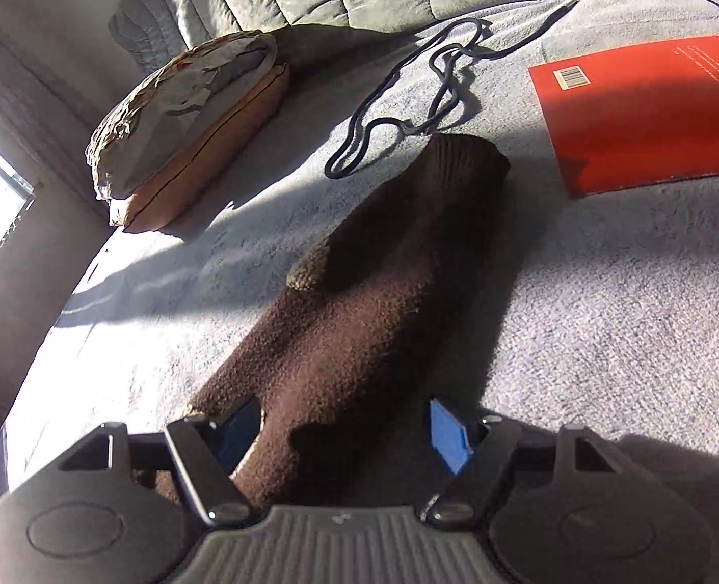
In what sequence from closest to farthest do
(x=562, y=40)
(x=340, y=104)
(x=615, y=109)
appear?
(x=615, y=109) < (x=562, y=40) < (x=340, y=104)

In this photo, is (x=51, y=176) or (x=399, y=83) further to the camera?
(x=51, y=176)

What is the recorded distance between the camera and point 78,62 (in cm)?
149.8

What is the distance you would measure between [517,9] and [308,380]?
422 mm

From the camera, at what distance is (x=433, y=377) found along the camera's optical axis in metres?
0.15

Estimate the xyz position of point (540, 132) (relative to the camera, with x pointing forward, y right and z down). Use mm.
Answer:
(203, 113, -100)

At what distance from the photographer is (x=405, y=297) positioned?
0.535 feet

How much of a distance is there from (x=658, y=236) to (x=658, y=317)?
0.04 meters

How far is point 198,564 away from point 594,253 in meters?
0.17

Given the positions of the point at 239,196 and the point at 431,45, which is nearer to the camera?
the point at 431,45

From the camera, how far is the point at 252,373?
195 mm

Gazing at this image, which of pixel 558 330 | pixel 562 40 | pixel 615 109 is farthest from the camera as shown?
pixel 562 40

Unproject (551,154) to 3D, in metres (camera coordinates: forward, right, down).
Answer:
(0.188, 0.109, -0.079)

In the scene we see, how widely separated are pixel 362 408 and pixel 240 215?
0.32 m

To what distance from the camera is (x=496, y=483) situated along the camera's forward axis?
6.3 cm

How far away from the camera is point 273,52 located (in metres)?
0.56

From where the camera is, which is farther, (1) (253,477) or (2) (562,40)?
(2) (562,40)

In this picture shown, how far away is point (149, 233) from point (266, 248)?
0.54 metres

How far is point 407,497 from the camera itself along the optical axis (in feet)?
0.42

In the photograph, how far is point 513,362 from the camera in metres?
0.14

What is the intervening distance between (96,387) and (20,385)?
7.099 feet

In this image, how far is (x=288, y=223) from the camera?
0.32 meters

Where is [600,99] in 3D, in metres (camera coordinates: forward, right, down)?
(0.179, 0.150, -0.122)
